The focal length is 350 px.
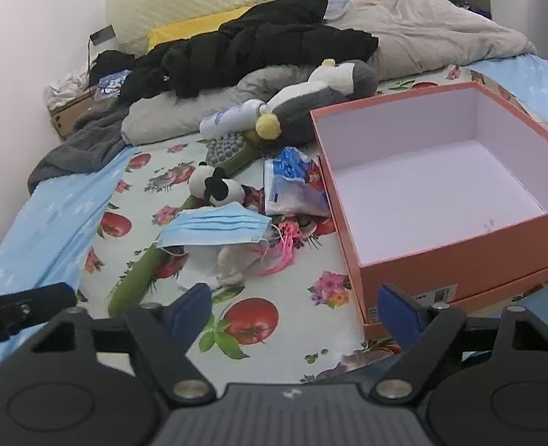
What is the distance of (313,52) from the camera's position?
2.484 feet

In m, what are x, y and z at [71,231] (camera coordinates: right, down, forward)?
(-0.439, 0.022, 0.659)

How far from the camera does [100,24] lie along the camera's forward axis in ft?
5.81

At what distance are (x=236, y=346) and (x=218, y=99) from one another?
26.85 inches

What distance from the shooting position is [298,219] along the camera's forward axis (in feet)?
1.74

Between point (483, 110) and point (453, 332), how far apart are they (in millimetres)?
566

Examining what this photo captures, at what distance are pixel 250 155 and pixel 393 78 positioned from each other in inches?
18.38

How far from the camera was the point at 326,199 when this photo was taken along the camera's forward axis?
0.51 metres

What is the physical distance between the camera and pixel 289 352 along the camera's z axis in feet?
1.20

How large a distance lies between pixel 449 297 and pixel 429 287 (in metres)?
0.04

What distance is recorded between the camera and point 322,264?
1.471ft

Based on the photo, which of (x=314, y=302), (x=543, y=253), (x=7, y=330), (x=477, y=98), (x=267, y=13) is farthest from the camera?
(x=267, y=13)

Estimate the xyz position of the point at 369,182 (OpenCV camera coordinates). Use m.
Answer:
(0.155, -0.066, 0.545)

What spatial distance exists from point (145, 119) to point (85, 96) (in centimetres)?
111.0

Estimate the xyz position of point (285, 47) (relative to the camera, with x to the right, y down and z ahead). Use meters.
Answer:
(0.025, -0.433, 0.778)

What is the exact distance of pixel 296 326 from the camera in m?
0.39

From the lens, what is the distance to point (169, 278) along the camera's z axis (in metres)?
0.50

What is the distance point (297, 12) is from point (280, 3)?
0.09 m

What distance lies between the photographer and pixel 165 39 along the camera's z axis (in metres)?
1.69

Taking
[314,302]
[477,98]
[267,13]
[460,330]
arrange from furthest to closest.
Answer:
[267,13] > [477,98] > [314,302] > [460,330]

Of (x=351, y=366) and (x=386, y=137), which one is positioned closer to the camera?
(x=351, y=366)

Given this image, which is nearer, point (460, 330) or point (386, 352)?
point (460, 330)

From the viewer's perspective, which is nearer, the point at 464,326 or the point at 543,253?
the point at 464,326
